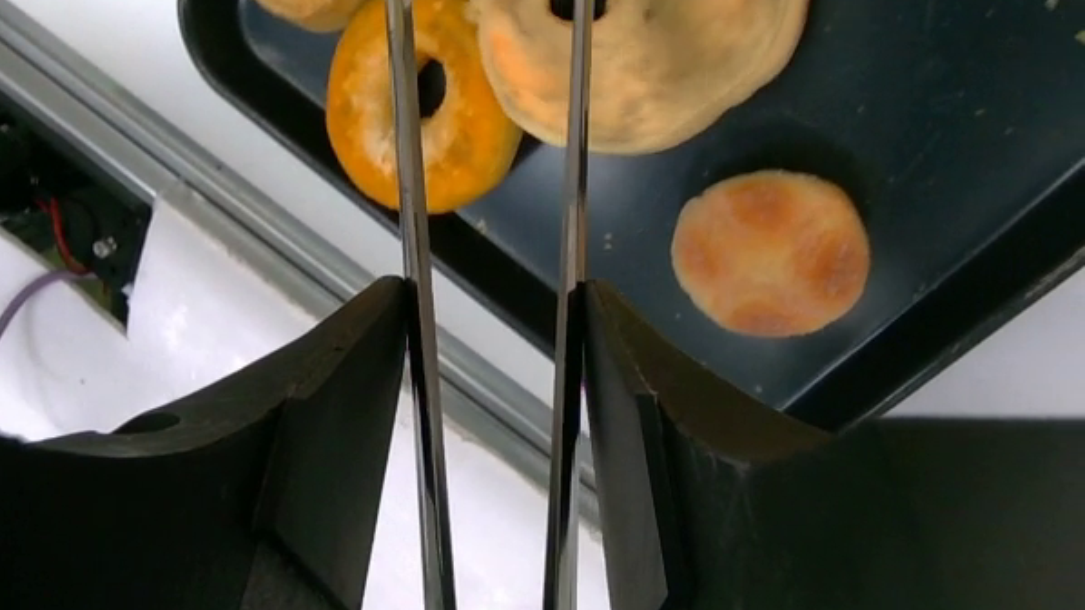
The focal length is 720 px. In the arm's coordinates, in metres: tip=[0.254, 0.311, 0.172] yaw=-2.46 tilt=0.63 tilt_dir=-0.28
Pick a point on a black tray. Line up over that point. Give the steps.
Black tray: pixel (929, 95)
Spot straight below the gripper: (628, 151)
Offset right in the picture ≈ 0.092 m
Offset up in the picture ≈ 0.018 m
Picture right, in the arm's axes = (cos(yaw), sin(yaw)) = (cos(-2.46), sin(-2.46)) = (-0.777, -0.630)
Picture up, in the arm's axes = (-sin(yaw), cos(yaw)) = (0.630, -0.777)
Move = offset right × picture right + offset up × picture up = 0.092 × (-0.777, -0.630) + 0.018 × (0.630, -0.777) = (-0.060, -0.072) m
Target = tip + move = (0.254, 0.311) + (-0.060, -0.072) = (0.194, 0.239) m
Length of the move = √((-0.060)² + (-0.072)²) = 0.094 m
Lined up already (within 0.02 m)? 0.094 ≥ 0.02, so no
